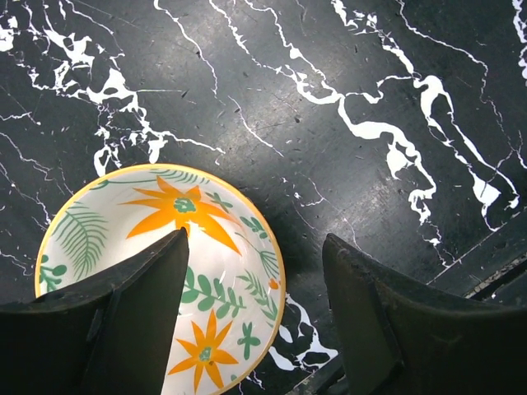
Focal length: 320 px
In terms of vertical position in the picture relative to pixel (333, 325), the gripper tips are further up.
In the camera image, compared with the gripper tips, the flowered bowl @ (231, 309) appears lower.
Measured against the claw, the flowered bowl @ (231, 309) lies left.
